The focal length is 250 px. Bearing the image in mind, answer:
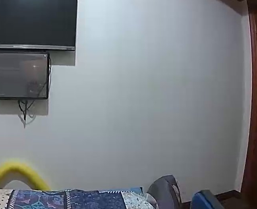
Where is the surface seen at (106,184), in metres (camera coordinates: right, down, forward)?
(-0.146, 0.578, 1.692)

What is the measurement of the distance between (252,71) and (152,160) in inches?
52.56

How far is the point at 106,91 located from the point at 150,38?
53.2cm

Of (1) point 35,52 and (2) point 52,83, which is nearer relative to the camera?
(1) point 35,52

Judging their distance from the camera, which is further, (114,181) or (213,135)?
(213,135)

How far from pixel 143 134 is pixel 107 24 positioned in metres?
0.831

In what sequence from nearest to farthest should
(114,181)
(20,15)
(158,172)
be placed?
1. (20,15)
2. (114,181)
3. (158,172)

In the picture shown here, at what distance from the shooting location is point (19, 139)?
4.690ft

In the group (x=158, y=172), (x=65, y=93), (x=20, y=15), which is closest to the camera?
(x=20, y=15)

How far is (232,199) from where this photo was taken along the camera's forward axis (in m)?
2.216

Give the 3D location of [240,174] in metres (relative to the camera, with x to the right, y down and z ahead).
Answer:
(1.172, 0.689, 2.254)

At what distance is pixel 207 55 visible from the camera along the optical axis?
2034mm

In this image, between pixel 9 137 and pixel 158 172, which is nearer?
pixel 9 137

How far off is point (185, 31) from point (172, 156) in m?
1.014

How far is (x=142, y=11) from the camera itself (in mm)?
1755

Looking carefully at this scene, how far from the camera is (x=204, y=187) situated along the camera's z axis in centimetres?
211.1

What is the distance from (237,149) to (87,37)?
5.840 ft

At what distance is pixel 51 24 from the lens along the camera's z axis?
1.426 m

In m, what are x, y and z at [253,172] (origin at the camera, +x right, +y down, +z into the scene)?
(1.241, 0.621, 2.090)

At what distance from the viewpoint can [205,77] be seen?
2023 mm

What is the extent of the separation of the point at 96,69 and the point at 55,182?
81.6 cm

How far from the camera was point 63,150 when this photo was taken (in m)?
1.552

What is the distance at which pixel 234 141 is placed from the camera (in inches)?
88.04
